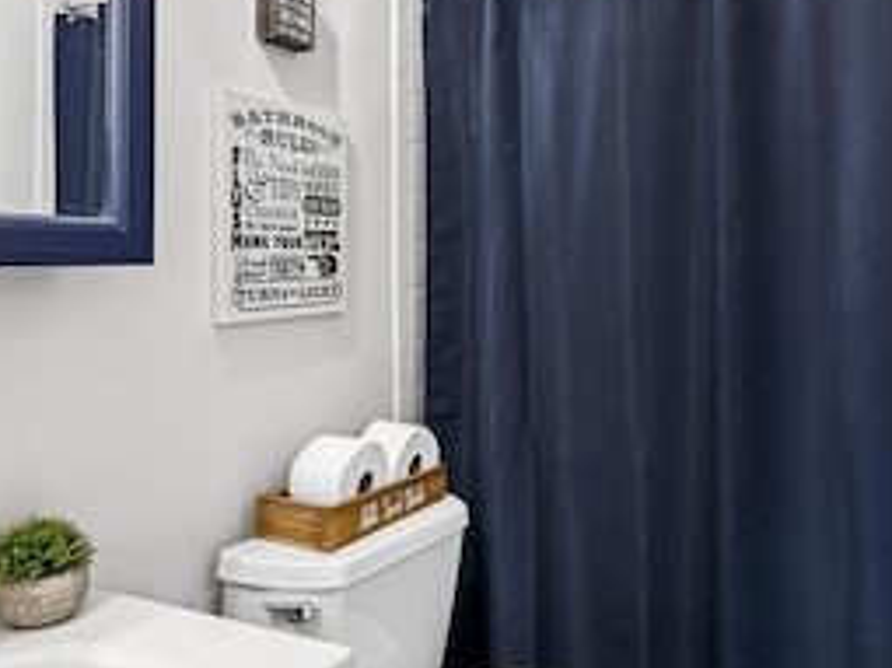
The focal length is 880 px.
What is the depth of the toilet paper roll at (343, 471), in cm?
135.9
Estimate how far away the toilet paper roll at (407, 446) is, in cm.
148.5
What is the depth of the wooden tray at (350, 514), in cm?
132.7
